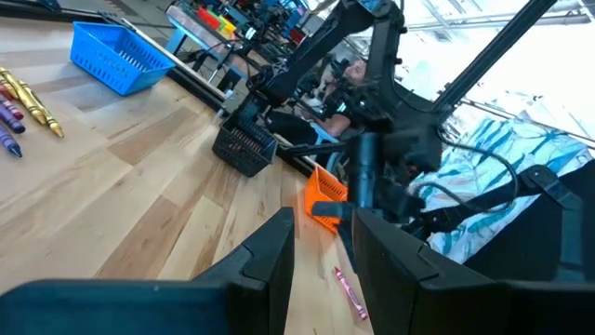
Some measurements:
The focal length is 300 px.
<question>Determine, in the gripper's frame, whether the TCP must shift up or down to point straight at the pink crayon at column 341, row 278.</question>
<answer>down</answer>
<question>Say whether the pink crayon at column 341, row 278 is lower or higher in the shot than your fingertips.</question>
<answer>lower</answer>
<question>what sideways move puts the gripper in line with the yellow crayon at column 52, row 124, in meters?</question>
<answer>left: 0.280 meters</answer>
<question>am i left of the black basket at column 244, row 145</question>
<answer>no</answer>
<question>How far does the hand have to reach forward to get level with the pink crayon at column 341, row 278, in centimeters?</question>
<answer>31.1 centimeters</answer>
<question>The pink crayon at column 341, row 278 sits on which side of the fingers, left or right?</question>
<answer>right</answer>
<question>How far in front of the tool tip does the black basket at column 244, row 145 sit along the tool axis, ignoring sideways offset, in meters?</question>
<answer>0.412 meters</answer>
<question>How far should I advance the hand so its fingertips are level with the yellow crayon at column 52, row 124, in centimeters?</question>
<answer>22.4 centimeters</answer>
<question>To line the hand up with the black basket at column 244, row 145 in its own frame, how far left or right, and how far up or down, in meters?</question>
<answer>left: 0.108 meters; down: 0.085 meters</answer>
